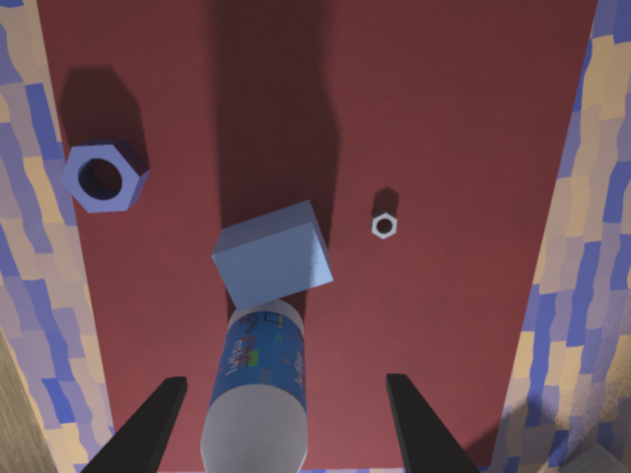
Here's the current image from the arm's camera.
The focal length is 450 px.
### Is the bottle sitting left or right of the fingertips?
left

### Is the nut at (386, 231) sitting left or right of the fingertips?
right

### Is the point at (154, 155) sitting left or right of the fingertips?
left

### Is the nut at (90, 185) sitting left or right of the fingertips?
left

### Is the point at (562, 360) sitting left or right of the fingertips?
right

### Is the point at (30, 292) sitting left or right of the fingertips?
left

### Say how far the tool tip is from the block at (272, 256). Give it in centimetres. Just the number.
7.2

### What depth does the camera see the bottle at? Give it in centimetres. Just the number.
18.5

